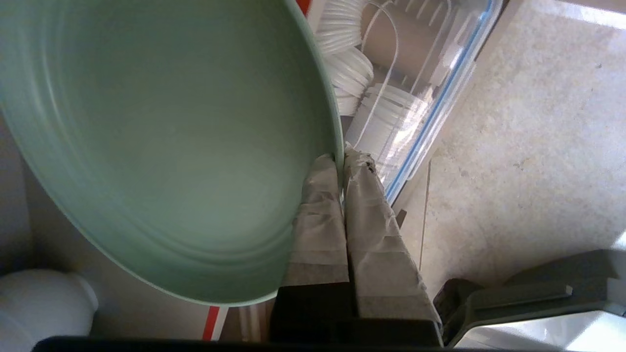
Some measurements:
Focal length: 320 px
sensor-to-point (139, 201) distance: 19.5 cm.
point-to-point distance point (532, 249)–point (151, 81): 69.7 cm.
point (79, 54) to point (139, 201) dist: 8.6 cm.
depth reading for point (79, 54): 16.3 cm.
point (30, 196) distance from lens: 33.9 cm.
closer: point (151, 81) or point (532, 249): Point (151, 81).
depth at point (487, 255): 64.6 cm.
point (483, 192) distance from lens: 61.0 cm.
